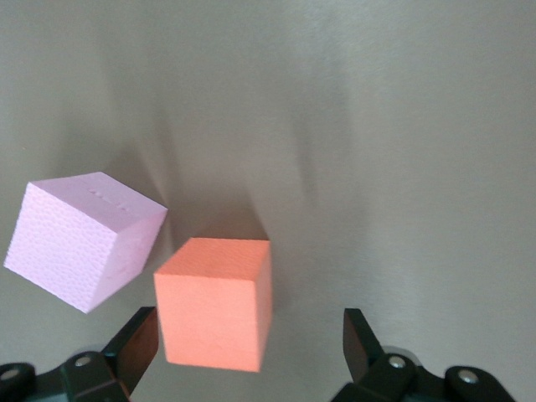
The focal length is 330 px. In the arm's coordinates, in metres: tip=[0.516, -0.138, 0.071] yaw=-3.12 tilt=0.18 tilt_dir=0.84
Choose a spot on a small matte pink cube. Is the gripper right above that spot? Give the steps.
Small matte pink cube: pixel (85, 236)
Going straight down, the gripper lands at: (256, 306)
Error right in the image ≈ -0.098 m
Error up in the image ≈ 0.040 m
Image right, in the arm's axes = (cos(yaw), sin(yaw)) = (cos(-3.12), sin(-3.12)) = (-1.000, -0.022)
Image up, in the arm's axes = (-sin(yaw), cos(yaw)) = (0.022, -1.000)
Move = error right · image right + error up · image up = -0.098 · (-1.000, -0.022) + 0.040 · (0.022, -1.000) = (0.099, -0.038) m
Goal = tip + move = (0.516, -0.138) + (0.099, -0.038) = (0.615, -0.176) m
Length of the move = √(0.099² + (-0.038)²) = 0.106 m
Lined up (within 0.02 m)? 0.106 ≥ 0.02, so no
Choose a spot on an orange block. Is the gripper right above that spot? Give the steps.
Orange block: pixel (213, 286)
Going straight down, the gripper lands at: (256, 306)
Error right in the image ≈ -0.025 m
Error up in the image ≈ 0.012 m
Image right, in the arm's axes = (cos(yaw), sin(yaw)) = (cos(-3.12), sin(-3.12)) = (-1.000, -0.022)
Image up, in the arm's axes = (-sin(yaw), cos(yaw)) = (0.022, -1.000)
Move = error right · image right + error up · image up = -0.025 · (-1.000, -0.022) + 0.012 · (0.022, -1.000) = (0.025, -0.011) m
Goal = tip + move = (0.516, -0.138) + (0.025, -0.011) = (0.541, -0.149) m
Length of the move = √(0.025² + (-0.011)²) = 0.027 m
Lined up (within 0.02 m)? 0.027 ≥ 0.02, so no
